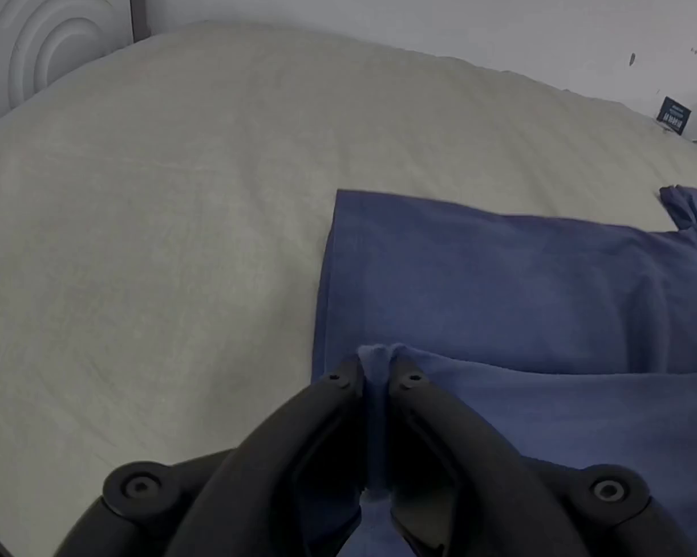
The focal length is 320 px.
- What depth would a depth sensor at the camera report for the point at (533, 429)?
- 140 mm
- How far off is the point at (389, 338) from whoever took this picture?
- 169 mm
- How much farther than the point at (304, 418) is the point at (109, 103) from the camera?
- 241 mm
